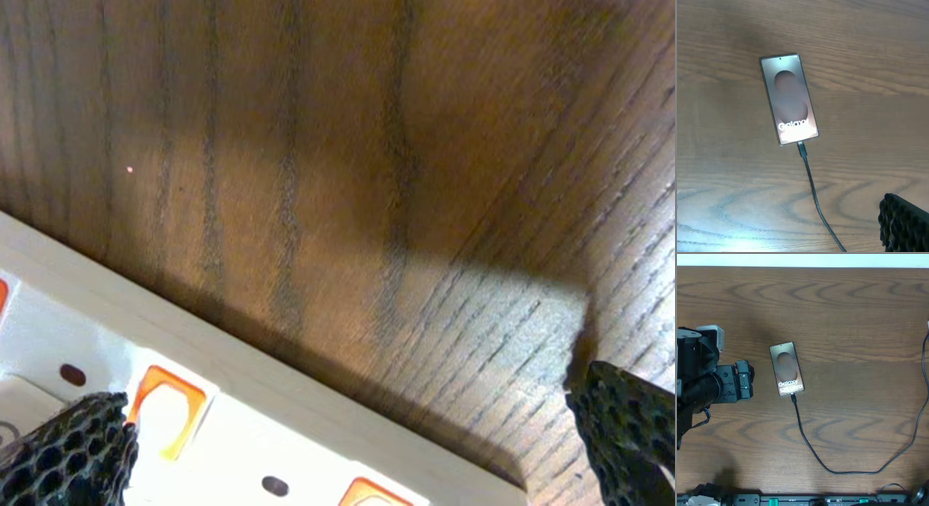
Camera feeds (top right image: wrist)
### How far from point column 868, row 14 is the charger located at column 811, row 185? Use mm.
About 392 mm.

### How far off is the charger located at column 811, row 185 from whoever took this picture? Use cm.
It's about 41.4 cm away.

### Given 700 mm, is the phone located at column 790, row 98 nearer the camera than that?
yes

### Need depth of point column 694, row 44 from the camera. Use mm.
Somewhere near 384 mm.

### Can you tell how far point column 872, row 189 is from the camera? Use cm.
It's roughly 45.3 cm from the lens.

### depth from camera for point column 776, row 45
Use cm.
Close to 43.4 cm.

